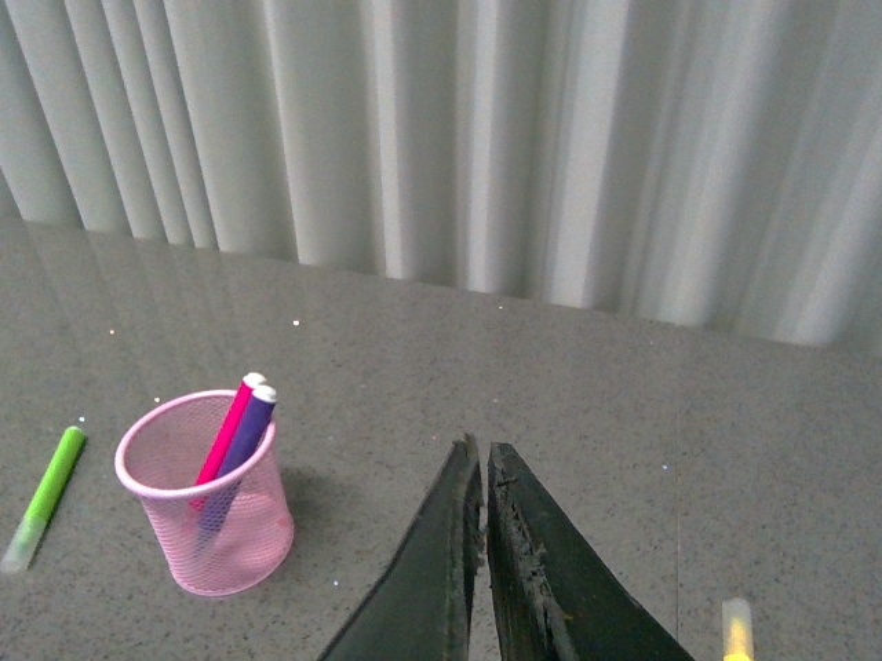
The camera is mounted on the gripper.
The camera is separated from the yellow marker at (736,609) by 32.3 centimeters.
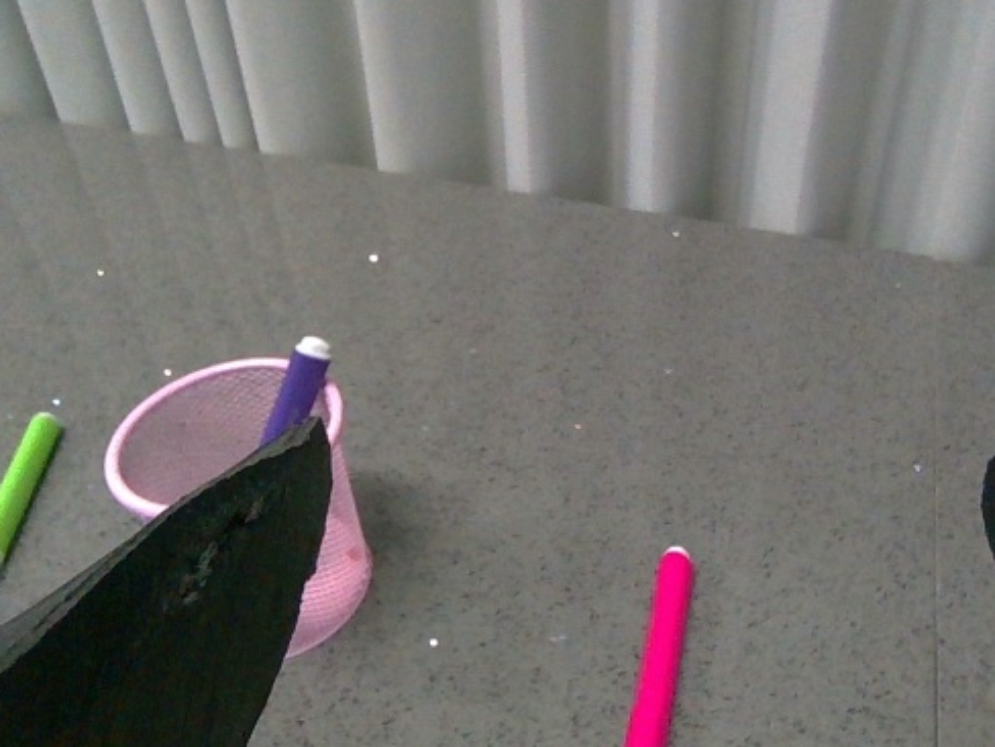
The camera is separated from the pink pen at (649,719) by 31.0 centimeters.
